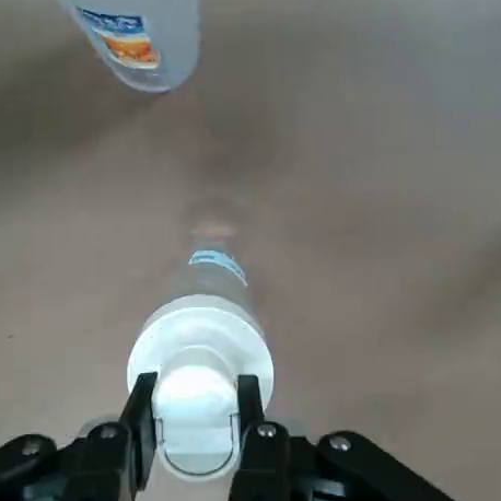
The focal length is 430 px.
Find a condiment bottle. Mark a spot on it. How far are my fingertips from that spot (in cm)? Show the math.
Where the fingertips would meet: pixel (201, 392), depth ≈ 15.6 cm
Condiment bottle: pixel (201, 335), depth ≈ 17.2 cm
Forward = object depth - fingertip depth = 17.2 - 15.6 = 1.6 cm
Right of the fingertips ≈ -0.1 cm
Down from the fingertips ≈ -1.7 cm
Total distance = √(forward² + right² + down²) = √(1.6² + (-0.1)² + (-1.7)²) = 2.3 cm
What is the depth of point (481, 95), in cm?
42.3
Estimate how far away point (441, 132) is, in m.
0.425
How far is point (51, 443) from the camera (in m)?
0.108
